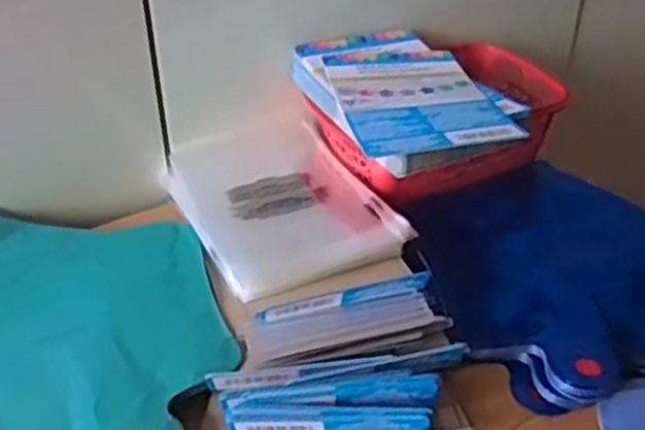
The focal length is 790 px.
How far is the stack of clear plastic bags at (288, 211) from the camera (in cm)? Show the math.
Endpoints: (162, 173), (415, 235)
True size ≈ 20.5 cm
Size in the image = √((415 − 162)² + (235 − 173)²) = 260 px
Distance from the camera = focal length × true size ÷ size in the image = 790 × 20.5 ÷ 260 = 62.3 cm
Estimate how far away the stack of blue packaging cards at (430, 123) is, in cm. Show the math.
Endpoints: (294, 52), (527, 137)
True size ≈ 19.6 cm
Size in the image = √((527 − 294)² + (137 − 52)²) = 248 px
Distance from the camera = focal length × true size ÷ size in the image = 790 × 19.6 ÷ 248 = 62.4 cm
